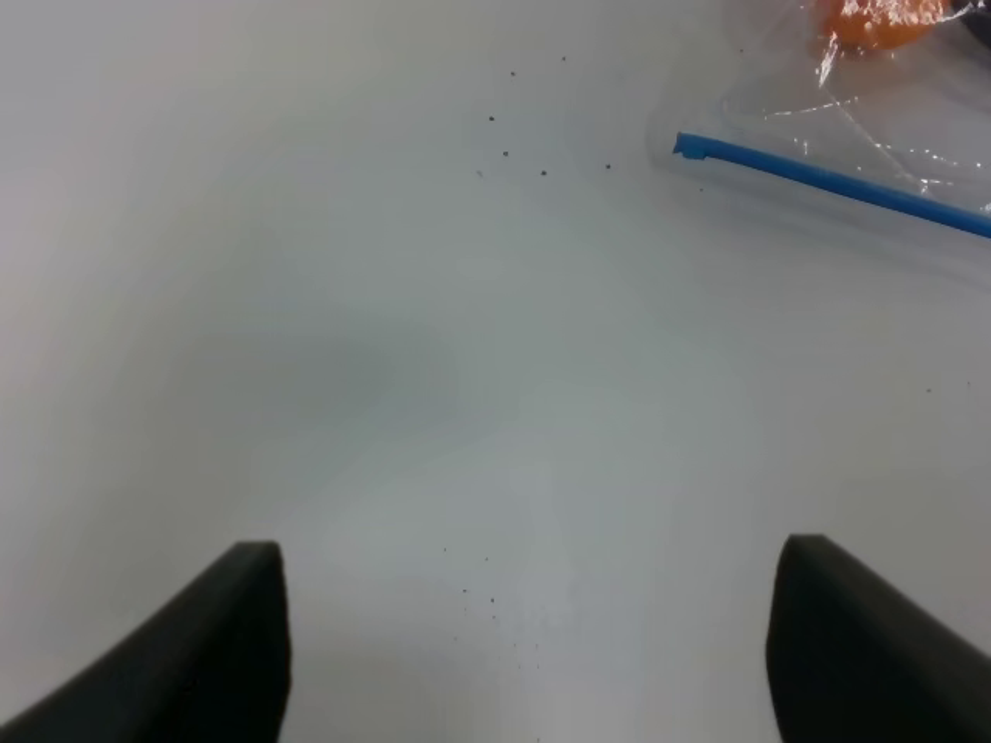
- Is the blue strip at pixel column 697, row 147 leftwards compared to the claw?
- no
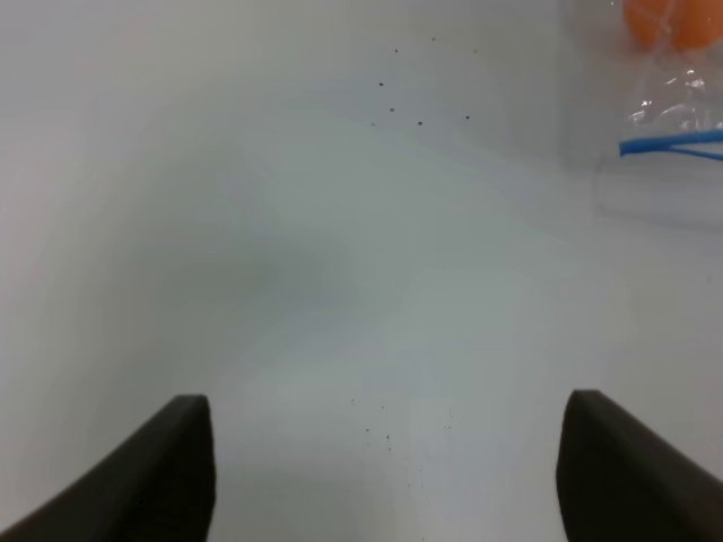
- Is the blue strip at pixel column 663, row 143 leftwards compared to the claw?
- no
